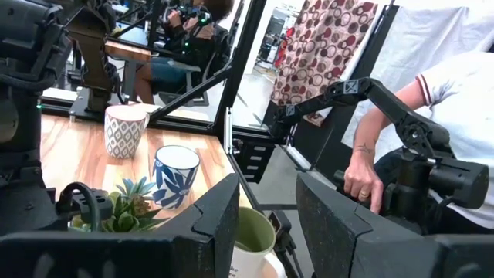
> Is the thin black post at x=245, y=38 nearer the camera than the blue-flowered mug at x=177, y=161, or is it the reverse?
blue-flowered mug
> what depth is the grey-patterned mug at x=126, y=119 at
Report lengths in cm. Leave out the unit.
54
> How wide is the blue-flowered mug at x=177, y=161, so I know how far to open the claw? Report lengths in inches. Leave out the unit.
3
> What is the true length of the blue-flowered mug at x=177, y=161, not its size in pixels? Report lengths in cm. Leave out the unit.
12
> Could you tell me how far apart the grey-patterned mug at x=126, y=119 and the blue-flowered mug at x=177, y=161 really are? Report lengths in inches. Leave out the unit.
7
